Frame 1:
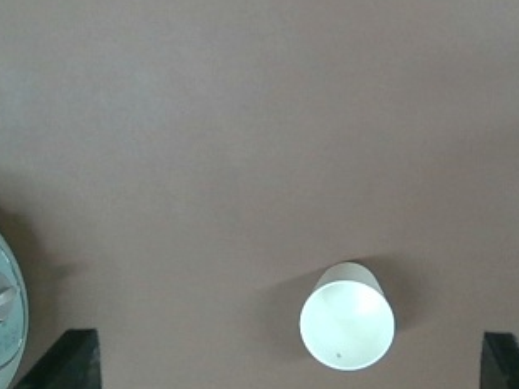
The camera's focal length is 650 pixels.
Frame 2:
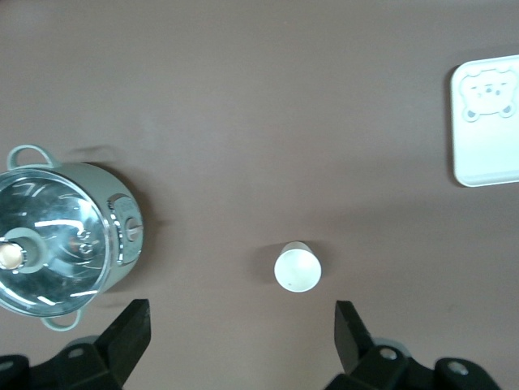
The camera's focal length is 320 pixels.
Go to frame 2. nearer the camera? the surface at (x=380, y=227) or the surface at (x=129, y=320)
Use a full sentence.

Depth-wise, of the surface at (x=380, y=227) and the surface at (x=129, y=320), the nearer is the surface at (x=129, y=320).

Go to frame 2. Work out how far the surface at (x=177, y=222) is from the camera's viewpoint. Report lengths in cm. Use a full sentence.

Seen from the camera, the surface at (x=177, y=222) lies at a depth of 61.8 centimetres.

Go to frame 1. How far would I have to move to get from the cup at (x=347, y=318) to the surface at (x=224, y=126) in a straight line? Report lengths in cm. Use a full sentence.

Measured in 3D, the distance from the cup at (x=347, y=318) to the surface at (x=224, y=126) is 20.6 centimetres.

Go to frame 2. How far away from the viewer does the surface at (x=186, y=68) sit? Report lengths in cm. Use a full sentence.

The surface at (x=186, y=68) has a depth from the camera of 57.5 centimetres.

